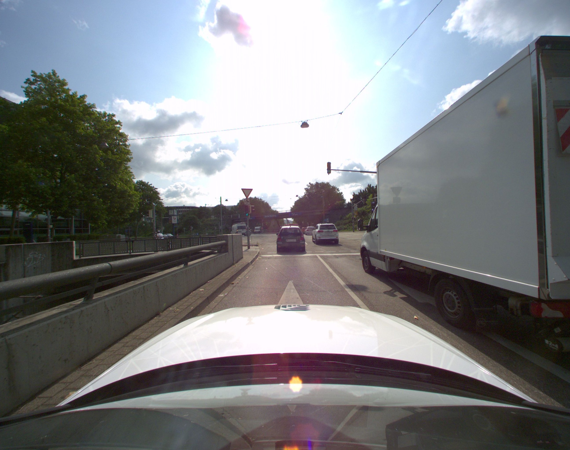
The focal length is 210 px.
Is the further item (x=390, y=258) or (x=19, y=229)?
(x=19, y=229)

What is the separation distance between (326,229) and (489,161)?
15.6 m

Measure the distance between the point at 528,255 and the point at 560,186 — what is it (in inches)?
33.4

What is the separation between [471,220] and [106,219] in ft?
93.0

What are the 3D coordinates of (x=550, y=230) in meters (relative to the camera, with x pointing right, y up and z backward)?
(2.81, -0.07, -2.30)

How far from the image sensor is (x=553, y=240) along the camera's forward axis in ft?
7.53

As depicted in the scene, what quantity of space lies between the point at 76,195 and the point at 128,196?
5690mm

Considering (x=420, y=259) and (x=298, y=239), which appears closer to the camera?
(x=420, y=259)

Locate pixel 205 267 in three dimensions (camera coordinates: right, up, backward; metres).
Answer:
(-2.08, -1.09, -5.34)

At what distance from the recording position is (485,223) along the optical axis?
7.91ft

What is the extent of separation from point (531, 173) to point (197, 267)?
5.63 meters

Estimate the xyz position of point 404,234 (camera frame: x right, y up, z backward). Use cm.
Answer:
(224, -21, -413)

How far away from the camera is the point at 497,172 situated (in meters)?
2.36

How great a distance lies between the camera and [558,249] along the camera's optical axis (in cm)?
226

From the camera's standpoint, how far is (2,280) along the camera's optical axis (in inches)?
288

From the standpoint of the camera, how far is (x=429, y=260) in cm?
339

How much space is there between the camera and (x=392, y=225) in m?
4.62

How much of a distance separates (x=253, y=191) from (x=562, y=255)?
51.4 feet

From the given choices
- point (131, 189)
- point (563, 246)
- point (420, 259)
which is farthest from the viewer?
point (131, 189)

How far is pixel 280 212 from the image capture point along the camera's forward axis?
75300 mm

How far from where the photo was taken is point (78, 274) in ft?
32.4

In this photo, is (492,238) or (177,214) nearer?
(492,238)

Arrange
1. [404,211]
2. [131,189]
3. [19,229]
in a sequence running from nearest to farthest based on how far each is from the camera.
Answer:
[404,211]
[131,189]
[19,229]
